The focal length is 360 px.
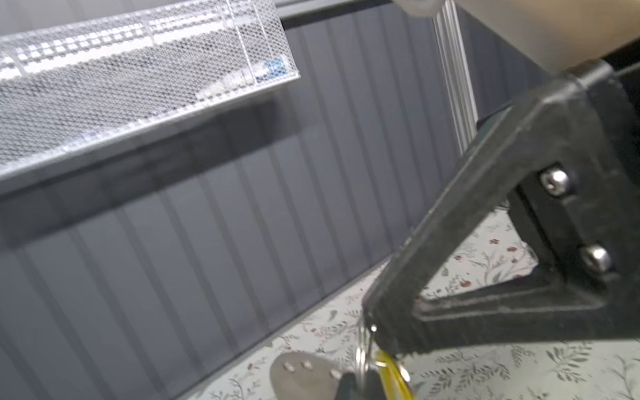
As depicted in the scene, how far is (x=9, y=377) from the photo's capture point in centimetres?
50.9

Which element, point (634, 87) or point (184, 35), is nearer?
point (634, 87)

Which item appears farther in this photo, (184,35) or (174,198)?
(174,198)

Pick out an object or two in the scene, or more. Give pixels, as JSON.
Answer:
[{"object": "hanging key", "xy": [400, 394]}]

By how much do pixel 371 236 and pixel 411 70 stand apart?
12.71 inches

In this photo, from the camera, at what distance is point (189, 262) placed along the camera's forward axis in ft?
1.90

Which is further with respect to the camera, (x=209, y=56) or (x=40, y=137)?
(x=209, y=56)

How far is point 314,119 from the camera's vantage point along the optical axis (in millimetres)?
633

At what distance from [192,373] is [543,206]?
0.62m

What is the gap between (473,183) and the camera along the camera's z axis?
0.303 feet

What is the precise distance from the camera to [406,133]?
720mm

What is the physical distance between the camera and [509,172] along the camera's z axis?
0.290ft

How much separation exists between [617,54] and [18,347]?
0.66 meters

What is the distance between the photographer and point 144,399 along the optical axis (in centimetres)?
58.0

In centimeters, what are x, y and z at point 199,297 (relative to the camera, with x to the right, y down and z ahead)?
(-18.4, 14.2, 59.3)

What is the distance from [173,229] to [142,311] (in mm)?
118

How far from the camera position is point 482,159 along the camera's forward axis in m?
0.09

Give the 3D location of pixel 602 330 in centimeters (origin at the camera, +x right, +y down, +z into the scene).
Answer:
(7.3, 3.1, 8.7)
